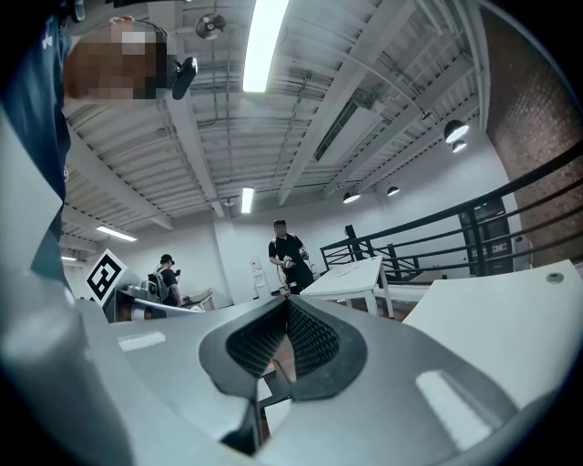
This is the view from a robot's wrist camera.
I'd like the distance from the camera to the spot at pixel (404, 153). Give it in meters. 2.98
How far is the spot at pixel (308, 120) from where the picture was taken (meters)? 1.78
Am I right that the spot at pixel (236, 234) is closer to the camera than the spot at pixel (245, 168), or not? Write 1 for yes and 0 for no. 0
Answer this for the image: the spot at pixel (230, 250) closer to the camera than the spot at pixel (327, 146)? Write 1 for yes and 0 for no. 0
